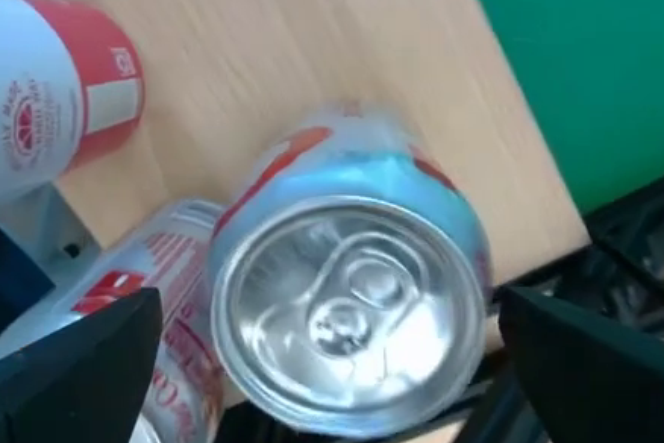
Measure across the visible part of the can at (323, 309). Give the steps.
Physical span ≈ 6.2 cm
Edges: (238, 387), (456, 190)
Span in pixels = √((456 - 238)² + (387 - 190)²) = 294 px
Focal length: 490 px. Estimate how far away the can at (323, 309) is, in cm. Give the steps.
Depth = focal length × physical span / span in pixels = 490 × 6.2 / 294 = 10.3 cm
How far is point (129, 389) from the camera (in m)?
0.09
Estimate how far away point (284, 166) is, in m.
0.10
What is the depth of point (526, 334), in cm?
9.8
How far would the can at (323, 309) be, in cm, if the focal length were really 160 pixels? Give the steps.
Depth = focal length × physical span / span in pixels = 160 × 6.2 / 294 = 3.4 cm
